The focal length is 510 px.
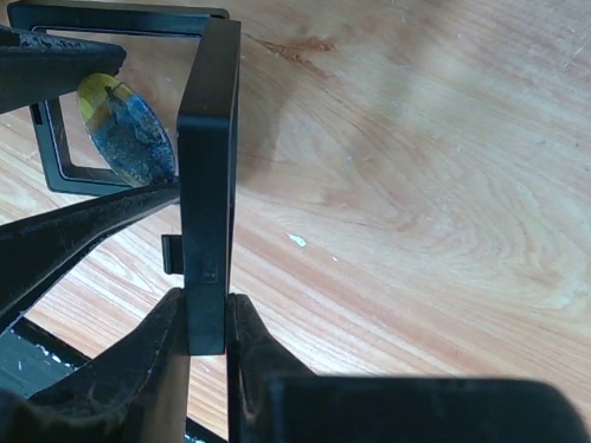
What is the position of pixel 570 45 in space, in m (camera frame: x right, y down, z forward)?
(0.073, -0.047, 0.149)

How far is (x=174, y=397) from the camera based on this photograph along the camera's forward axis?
0.107m

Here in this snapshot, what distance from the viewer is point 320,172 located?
185 millimetres

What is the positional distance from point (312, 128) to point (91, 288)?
14.5cm

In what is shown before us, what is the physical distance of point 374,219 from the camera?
7.39 inches

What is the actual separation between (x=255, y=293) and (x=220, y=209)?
0.396 feet

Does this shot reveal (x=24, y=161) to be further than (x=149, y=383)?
Yes

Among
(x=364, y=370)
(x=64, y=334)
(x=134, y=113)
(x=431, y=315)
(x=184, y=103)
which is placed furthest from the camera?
(x=64, y=334)

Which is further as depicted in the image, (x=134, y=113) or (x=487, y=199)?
(x=487, y=199)

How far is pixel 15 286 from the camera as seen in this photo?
101 millimetres

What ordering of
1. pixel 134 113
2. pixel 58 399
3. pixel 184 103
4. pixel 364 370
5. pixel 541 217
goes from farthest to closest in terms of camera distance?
1. pixel 364 370
2. pixel 541 217
3. pixel 134 113
4. pixel 184 103
5. pixel 58 399

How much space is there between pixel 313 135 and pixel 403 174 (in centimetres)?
3.3

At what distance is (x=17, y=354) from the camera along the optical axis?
0.295 meters

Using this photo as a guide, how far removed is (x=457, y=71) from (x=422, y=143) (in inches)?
0.95

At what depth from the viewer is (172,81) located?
18.4cm

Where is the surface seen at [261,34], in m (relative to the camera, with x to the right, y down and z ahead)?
(-0.012, -0.061, 0.168)

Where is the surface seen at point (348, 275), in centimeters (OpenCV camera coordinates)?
(2.0, 2.1, 20.1)

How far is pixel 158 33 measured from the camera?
0.150m

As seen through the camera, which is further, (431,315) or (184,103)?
(431,315)

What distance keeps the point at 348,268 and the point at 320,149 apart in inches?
1.90

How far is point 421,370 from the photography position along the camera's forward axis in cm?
21.2

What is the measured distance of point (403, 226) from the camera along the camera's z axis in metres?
0.186

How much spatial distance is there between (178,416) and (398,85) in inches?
4.60
